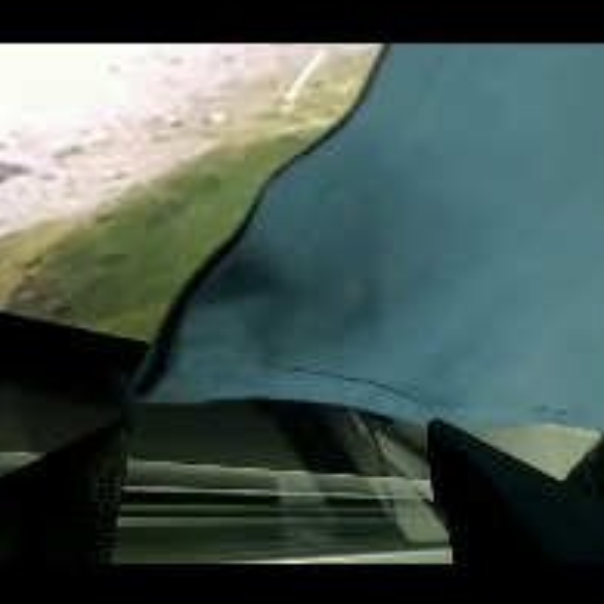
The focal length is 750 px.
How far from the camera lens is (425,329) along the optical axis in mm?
222

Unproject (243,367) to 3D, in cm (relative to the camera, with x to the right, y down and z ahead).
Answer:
(-1.5, 1.7, 19.5)

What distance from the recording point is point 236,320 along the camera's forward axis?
18.0 cm

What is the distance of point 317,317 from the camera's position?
0.19 meters

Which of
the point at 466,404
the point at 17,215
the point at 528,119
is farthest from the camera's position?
the point at 466,404

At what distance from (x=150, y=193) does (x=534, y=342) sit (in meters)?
0.17

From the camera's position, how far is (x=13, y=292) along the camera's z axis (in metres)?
0.14

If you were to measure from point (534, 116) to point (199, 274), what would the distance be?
0.292 ft

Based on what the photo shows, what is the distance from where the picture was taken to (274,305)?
18.2 centimetres

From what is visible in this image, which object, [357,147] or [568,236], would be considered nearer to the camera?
[357,147]

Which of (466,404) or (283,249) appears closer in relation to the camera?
(283,249)

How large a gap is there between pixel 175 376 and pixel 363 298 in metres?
0.05

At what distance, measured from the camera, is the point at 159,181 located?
0.461 feet

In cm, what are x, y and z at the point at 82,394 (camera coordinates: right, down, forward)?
(-5.1, 2.2, 17.2)

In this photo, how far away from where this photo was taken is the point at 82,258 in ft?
0.47

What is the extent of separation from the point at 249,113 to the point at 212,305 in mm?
49

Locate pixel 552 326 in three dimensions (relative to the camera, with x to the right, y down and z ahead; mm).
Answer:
(86, 9, 261)

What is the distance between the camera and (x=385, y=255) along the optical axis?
190 millimetres

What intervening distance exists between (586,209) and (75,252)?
0.496 ft

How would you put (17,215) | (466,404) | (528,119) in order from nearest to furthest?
(17,215) < (528,119) < (466,404)

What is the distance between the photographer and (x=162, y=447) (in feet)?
0.67

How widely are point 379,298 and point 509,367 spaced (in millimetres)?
84

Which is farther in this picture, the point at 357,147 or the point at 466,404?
the point at 466,404
